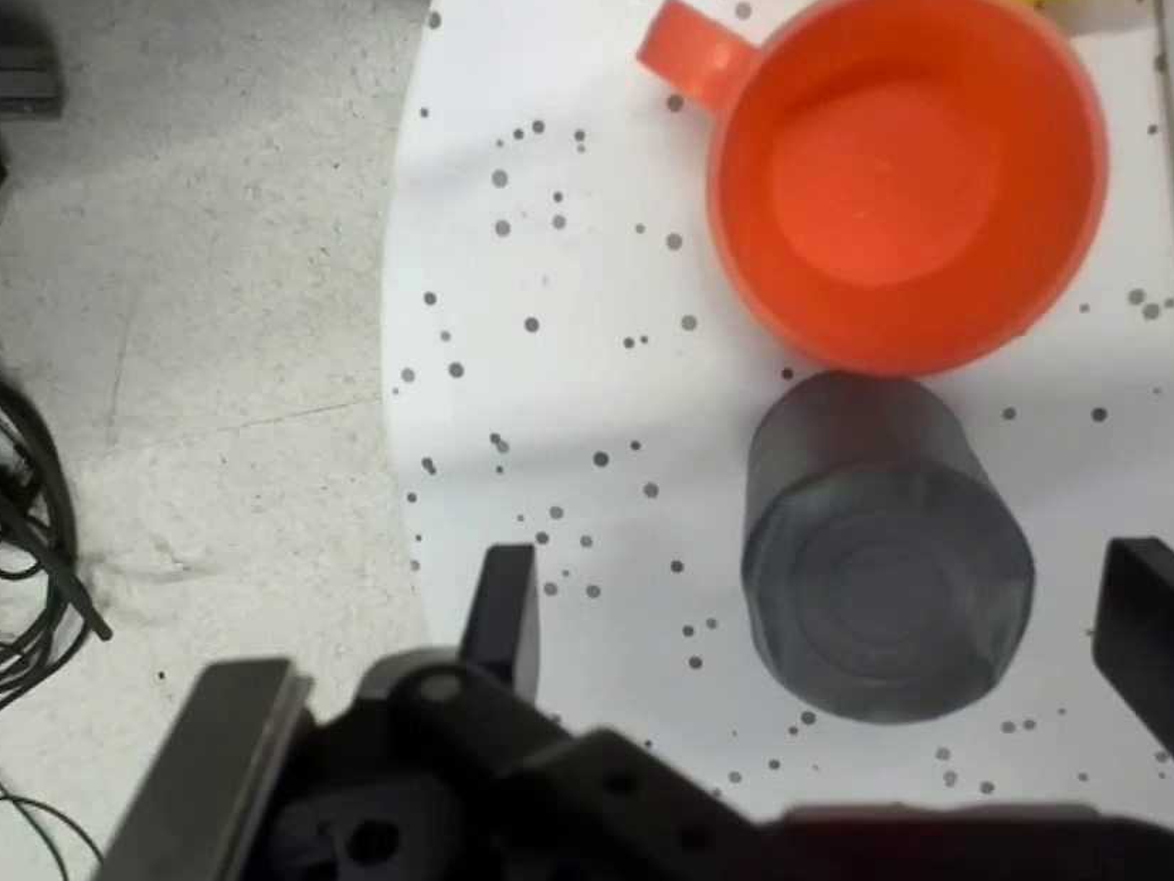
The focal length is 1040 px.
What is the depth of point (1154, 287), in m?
0.19
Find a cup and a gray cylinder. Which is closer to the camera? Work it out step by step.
Cup: pixel (909, 146), depth ≈ 18.6 cm
Gray cylinder: pixel (884, 544), depth ≈ 14.6 cm
Comparison: 14.6 < 18.6
Answer: gray cylinder
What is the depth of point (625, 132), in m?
0.20
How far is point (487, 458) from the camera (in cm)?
22.2
